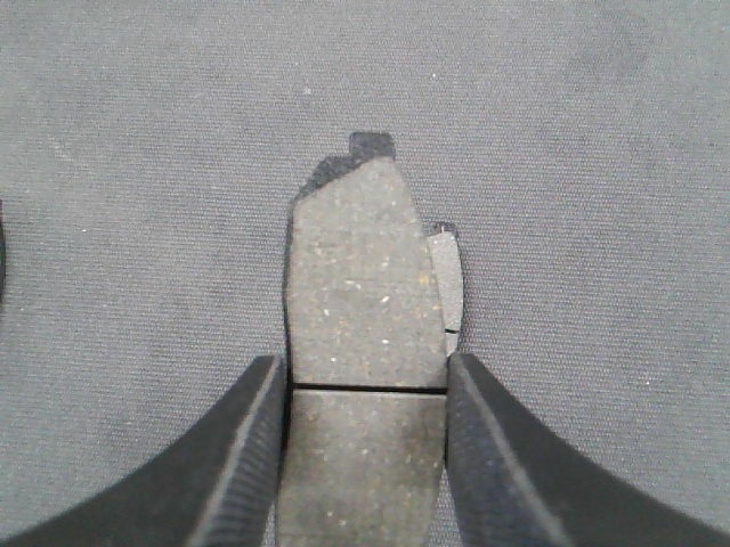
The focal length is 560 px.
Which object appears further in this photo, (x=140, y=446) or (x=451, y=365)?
(x=140, y=446)

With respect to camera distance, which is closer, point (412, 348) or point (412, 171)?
point (412, 348)

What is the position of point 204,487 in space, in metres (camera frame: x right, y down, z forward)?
(-0.020, 0.029, 0.070)

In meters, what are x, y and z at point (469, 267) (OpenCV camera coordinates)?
(0.054, 0.006, 0.292)

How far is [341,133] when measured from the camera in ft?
1.046

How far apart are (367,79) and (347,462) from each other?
10.01 inches

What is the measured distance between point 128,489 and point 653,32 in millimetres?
355

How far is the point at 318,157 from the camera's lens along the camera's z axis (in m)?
0.315

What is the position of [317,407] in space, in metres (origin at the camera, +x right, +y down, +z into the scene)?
(-0.010, 0.032, 0.119)

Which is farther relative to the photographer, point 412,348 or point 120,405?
point 120,405

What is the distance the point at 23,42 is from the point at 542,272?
0.338m

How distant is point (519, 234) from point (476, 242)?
0.075ft

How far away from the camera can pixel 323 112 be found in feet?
1.062

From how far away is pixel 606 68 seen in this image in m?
0.320

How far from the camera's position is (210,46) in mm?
342

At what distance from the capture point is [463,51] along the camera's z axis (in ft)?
1.080

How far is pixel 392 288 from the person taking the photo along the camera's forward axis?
0.403 feet

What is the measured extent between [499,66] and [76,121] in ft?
0.807

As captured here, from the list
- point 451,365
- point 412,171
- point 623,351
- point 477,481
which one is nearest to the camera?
point 477,481

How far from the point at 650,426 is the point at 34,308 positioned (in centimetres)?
31.3

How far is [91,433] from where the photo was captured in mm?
281

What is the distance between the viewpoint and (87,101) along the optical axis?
33.6 centimetres

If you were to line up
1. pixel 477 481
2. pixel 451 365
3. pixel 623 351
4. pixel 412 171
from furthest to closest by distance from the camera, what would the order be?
pixel 412 171
pixel 623 351
pixel 451 365
pixel 477 481
